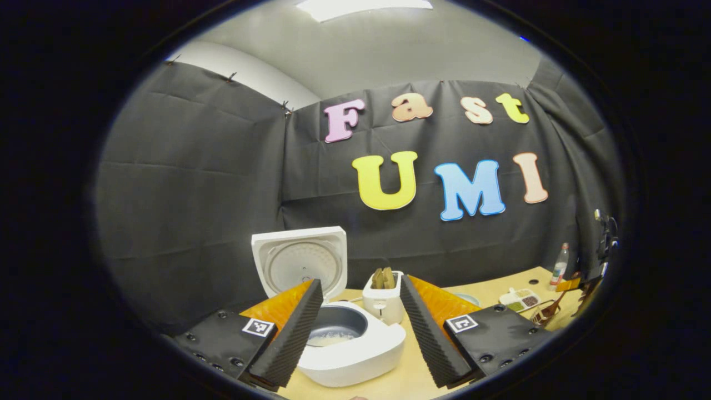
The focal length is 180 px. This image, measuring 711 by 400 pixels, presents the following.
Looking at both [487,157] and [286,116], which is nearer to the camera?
[487,157]

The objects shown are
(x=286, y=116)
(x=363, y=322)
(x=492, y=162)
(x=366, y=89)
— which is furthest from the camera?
(x=286, y=116)

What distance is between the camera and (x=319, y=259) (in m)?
0.483

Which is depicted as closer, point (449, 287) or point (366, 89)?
point (449, 287)

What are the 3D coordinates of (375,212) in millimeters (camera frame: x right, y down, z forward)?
(103, 57, 951)

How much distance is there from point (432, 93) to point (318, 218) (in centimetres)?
117.1

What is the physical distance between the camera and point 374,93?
3.409ft

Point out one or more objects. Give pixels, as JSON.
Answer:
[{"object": "spoon", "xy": [551, 310]}, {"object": "white rice cooker", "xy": [355, 350]}]

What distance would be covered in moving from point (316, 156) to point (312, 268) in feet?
2.933

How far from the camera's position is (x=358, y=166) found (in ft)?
3.308

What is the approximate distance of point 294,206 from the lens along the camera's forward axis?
1145 millimetres

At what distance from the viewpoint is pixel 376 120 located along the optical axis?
1012 mm

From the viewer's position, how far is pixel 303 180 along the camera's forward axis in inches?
45.34

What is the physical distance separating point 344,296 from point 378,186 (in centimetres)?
70.2

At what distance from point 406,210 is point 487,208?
0.435 metres

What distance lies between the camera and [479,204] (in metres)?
0.735

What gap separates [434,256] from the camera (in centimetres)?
81.4

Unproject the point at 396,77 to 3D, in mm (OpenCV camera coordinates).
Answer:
(633, -2244, 2065)
